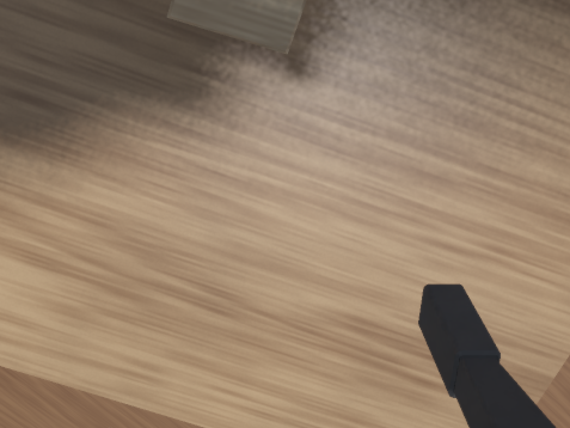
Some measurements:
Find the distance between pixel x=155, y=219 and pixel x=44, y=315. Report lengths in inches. About 2.2 in apart.
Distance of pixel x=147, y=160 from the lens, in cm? I'd estimate 24.6 cm.
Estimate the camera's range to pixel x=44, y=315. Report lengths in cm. 26.8 cm, roughly.
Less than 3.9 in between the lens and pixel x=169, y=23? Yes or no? no
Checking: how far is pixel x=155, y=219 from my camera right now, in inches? Pixel x=155, y=219 sits about 10.0 in away.
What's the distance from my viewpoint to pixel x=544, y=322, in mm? 282 mm from the camera.
